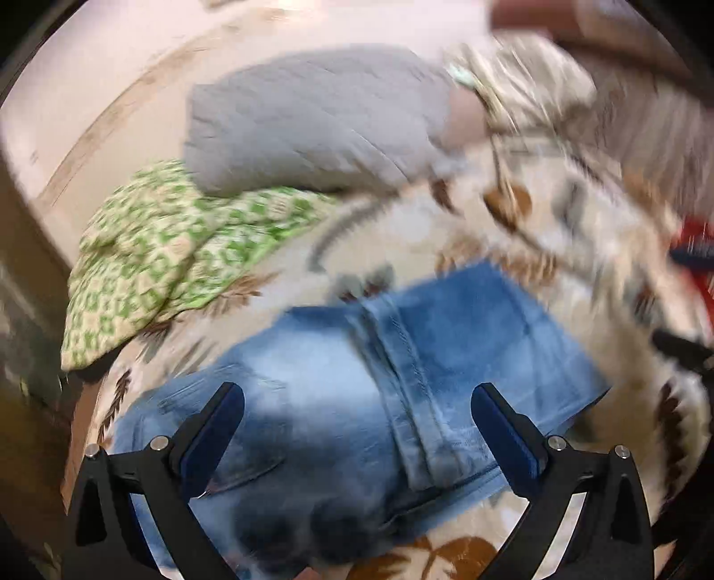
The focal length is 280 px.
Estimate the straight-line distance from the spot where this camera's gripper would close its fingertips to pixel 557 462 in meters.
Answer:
0.097

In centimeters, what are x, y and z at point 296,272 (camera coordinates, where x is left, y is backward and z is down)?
(8.4, -38.5, -5.0)

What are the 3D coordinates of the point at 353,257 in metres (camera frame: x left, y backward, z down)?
(0.003, -0.368, -0.067)

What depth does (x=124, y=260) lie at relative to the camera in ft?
1.298

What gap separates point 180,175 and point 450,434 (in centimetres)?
60.2

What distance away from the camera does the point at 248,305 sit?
36.2 cm

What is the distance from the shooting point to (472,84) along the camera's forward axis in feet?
1.573

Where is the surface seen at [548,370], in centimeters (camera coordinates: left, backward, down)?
(-14.6, -16.6, 4.8)

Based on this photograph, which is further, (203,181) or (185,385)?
(203,181)

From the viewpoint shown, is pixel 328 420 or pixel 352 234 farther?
pixel 352 234

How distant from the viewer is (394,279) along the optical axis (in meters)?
0.320

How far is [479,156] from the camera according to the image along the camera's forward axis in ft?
1.611

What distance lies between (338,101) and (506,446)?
536 millimetres

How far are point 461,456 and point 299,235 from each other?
0.408m

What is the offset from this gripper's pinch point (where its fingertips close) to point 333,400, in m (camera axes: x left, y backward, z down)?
(0.017, -0.071, 0.037)

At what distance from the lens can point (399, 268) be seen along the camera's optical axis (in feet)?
1.082

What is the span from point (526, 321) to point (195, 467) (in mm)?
235

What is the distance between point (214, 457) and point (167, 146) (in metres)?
0.905

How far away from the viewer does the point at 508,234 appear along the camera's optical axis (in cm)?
31.5

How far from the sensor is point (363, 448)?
0.170 m

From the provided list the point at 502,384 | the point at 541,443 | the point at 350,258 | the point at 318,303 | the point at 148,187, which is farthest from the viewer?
the point at 148,187

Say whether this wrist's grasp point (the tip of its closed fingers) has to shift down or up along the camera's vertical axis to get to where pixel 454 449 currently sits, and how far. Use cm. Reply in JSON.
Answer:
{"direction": "down", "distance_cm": 6.4}

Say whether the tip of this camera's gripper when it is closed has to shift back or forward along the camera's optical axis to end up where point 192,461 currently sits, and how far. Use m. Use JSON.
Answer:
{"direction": "back", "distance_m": 0.069}

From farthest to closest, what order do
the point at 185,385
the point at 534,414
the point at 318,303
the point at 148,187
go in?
the point at 148,187
the point at 318,303
the point at 185,385
the point at 534,414

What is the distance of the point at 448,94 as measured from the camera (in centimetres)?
44.9

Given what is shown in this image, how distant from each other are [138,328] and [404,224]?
489mm

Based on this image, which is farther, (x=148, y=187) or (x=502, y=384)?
(x=148, y=187)
